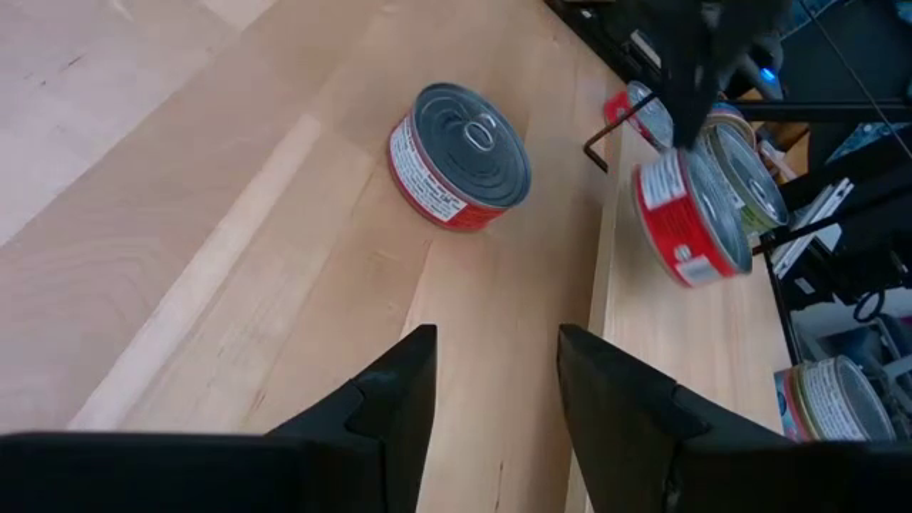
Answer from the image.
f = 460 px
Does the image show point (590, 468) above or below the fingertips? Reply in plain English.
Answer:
Point (590, 468) appears below the fingertips in the image.
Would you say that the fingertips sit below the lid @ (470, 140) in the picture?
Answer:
Yes.
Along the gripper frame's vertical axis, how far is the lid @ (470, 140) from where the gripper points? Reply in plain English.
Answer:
The TCP, moving up or down in the end effector's frame to center on the lid @ (470, 140), needs to go 3.0 cm up.
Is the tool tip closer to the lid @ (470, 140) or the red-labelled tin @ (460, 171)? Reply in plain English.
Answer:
The jaws are nearer to one of the lid @ (470, 140) and the red-labelled tin @ (460, 171), namely the red-labelled tin.
